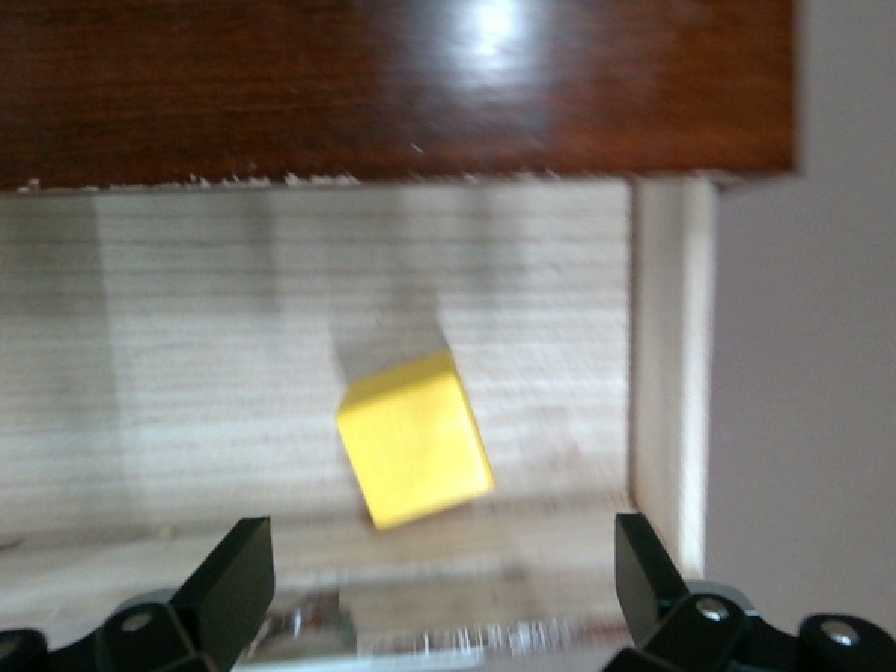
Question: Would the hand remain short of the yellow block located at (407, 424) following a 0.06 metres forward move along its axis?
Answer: Yes

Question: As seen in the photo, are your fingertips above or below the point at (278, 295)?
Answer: Below

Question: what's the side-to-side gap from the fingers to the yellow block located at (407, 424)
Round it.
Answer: 2 centimetres left

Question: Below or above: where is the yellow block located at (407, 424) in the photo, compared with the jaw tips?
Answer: Above

